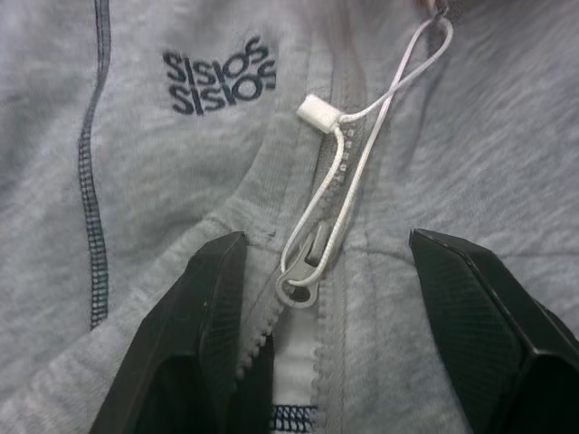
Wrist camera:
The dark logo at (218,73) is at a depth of 124 mm.
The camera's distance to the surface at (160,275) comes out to 100 mm.
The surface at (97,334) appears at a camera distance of 92 mm.
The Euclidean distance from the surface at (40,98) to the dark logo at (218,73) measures 64 mm.
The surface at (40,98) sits 124 mm from the camera.
